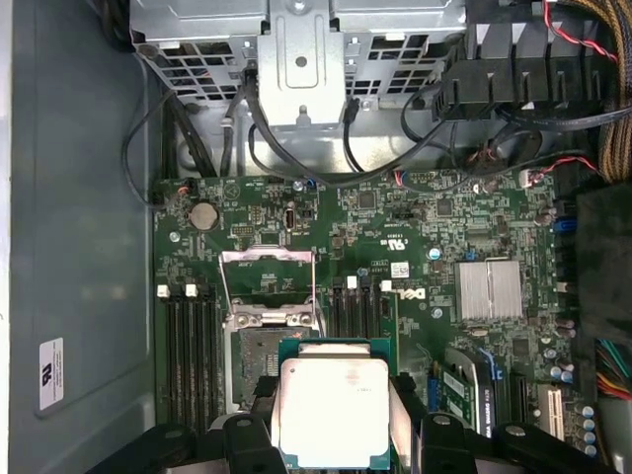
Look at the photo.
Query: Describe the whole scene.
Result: The view looks down into an open grey computer case with a green motherboard, memory slots, an open processor socket and a silver heatsink. Black cables run along the top of the board below a metal drive cage, and bundles of coloured wires sit at the right. At the bottom, a black gripper holds a processor with a shiny metal lid.
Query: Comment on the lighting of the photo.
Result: The scene is well lit, but the processor's metal lid is so bright that it looks almost white.
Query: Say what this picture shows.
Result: A gripper holds a computer processor above a green motherboard inside an open computer case.
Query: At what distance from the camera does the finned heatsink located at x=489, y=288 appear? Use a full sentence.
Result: The distance between the lens and the finned heatsink located at x=489, y=288 is 28.3 cm.
